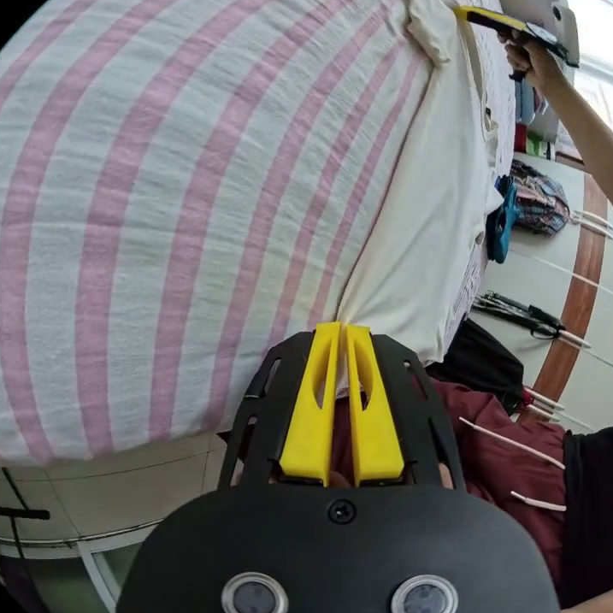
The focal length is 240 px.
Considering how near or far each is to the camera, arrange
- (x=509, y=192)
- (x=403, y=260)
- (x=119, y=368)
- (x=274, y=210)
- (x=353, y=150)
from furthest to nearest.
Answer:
1. (x=509, y=192)
2. (x=403, y=260)
3. (x=353, y=150)
4. (x=274, y=210)
5. (x=119, y=368)

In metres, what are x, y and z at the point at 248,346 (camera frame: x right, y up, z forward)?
(-0.046, -0.031, 0.186)

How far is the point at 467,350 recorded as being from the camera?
1.794 metres

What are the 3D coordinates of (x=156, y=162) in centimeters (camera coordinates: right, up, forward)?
(-7.9, 7.4, 9.9)

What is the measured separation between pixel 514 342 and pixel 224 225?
2.521 m

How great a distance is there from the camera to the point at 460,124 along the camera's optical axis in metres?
0.327

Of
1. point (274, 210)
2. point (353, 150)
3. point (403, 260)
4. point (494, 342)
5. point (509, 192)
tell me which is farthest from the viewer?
point (494, 342)

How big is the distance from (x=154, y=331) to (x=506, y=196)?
138.4 cm

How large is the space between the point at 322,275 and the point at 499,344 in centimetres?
223.8

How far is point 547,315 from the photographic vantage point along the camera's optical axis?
57.04 inches

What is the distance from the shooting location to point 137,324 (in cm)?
11.6

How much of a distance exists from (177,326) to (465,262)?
834 millimetres

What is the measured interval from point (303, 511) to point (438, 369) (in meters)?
2.300

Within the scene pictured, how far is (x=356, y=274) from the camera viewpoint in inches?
10.21

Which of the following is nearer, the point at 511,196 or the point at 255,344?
the point at 255,344

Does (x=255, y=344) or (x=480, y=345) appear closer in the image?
(x=255, y=344)

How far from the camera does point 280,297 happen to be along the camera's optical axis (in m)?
0.195

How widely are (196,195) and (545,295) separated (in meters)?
2.651

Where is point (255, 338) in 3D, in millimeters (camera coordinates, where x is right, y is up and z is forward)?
(-41, -24, 189)

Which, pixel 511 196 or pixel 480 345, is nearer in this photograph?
pixel 511 196

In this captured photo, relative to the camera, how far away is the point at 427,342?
0.563 metres

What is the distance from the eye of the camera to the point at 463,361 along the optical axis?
179.2cm

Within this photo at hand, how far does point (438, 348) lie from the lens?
69.6 cm
